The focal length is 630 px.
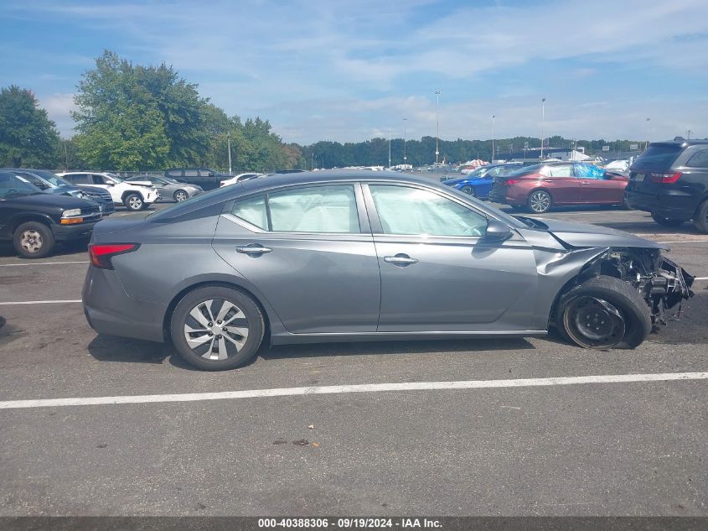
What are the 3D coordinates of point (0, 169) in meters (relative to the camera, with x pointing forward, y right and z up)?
(12.69, -7.07, 1.91)

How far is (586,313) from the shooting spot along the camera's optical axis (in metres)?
5.41

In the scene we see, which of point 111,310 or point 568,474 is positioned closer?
point 568,474

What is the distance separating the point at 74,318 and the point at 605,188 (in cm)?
1559

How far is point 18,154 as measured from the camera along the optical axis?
62812mm

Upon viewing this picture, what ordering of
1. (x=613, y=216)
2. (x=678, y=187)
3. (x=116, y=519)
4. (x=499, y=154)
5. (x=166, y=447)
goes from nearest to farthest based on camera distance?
(x=116, y=519)
(x=166, y=447)
(x=678, y=187)
(x=613, y=216)
(x=499, y=154)

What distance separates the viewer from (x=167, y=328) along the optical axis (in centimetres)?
513

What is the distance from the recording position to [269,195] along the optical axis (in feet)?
17.4

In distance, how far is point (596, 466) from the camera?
11.4 ft

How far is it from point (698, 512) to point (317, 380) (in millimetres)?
2670

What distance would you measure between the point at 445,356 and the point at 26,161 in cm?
6847

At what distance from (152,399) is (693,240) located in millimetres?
10390

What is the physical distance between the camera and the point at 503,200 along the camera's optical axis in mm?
18672

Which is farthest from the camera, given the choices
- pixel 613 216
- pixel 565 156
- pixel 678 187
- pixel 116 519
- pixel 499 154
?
pixel 499 154

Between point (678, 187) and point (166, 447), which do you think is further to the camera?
point (678, 187)

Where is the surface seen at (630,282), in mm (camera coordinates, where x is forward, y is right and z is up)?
(5672, 2472, -150)

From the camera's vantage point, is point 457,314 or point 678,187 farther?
point 678,187

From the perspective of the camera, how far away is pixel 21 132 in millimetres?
62750

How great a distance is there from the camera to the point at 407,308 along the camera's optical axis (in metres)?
5.11

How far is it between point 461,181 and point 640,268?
1715cm

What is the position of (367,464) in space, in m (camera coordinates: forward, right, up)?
(3.57, 0.08, -1.12)

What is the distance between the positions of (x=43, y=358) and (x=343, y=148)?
48.9m

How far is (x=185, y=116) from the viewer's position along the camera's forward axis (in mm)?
57438
